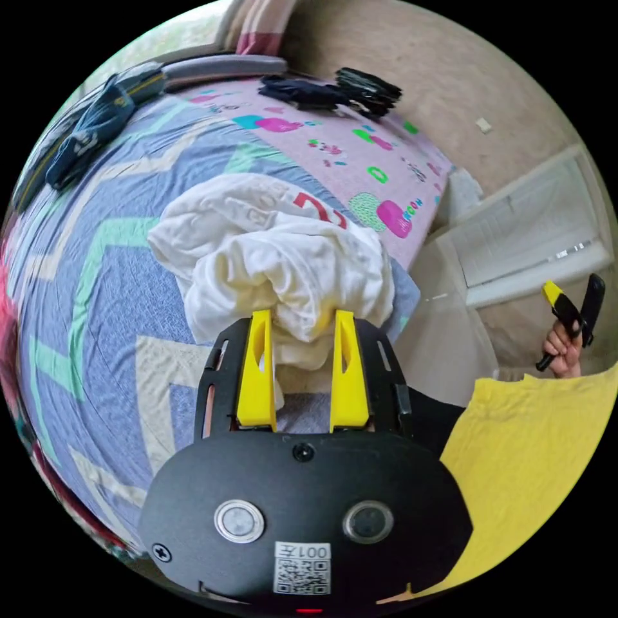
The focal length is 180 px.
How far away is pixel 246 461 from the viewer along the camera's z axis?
4.2 centimetres

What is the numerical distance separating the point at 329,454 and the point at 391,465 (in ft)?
0.066

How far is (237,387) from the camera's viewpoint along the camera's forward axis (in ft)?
0.235

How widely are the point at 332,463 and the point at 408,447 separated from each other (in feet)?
0.086

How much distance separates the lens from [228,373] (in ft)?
0.252

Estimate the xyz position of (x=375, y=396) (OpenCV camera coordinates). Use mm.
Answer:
(28, 36, 71)

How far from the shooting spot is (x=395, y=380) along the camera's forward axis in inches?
3.04

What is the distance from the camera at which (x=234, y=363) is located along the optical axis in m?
0.081

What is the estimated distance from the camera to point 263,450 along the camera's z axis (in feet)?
0.148

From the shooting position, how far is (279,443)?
4.7 cm

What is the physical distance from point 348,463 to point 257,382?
0.164ft

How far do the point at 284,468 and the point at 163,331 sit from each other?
0.200 m

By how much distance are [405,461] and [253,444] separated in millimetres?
49

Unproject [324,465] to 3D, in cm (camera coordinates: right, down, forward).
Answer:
(0.4, 4.5, 4.2)

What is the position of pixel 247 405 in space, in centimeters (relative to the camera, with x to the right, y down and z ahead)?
(-2.6, 3.7, 6.5)

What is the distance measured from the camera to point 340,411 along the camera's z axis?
0.066 metres

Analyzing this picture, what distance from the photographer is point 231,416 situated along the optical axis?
6.1cm
